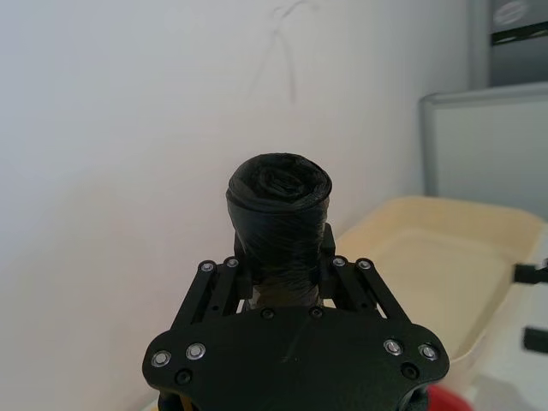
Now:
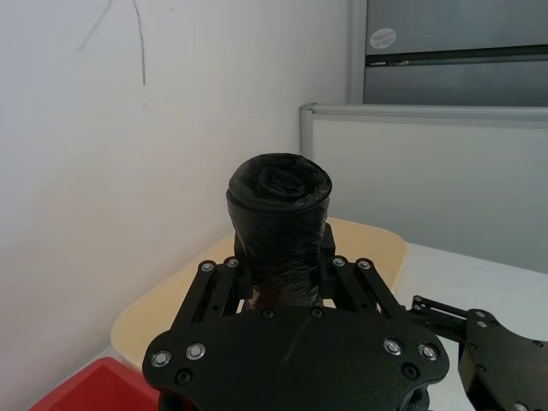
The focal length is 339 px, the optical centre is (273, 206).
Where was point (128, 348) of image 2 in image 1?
hidden
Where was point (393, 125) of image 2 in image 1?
[526, 106]
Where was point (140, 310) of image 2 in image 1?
hidden
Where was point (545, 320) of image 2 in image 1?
out of view
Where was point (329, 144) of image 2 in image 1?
[453, 133]
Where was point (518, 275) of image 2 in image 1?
out of view
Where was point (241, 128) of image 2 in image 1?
[367, 129]
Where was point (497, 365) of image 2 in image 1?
out of view
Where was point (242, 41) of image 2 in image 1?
[365, 54]
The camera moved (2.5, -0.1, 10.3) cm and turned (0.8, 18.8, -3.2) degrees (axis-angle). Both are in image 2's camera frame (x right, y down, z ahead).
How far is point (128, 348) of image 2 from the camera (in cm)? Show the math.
Match in image 1: hidden, so can't triangulate
Depth ≈ 39.5 cm
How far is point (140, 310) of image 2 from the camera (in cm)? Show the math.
Match in image 1: hidden, so can't triangulate
Depth ≈ 41.9 cm
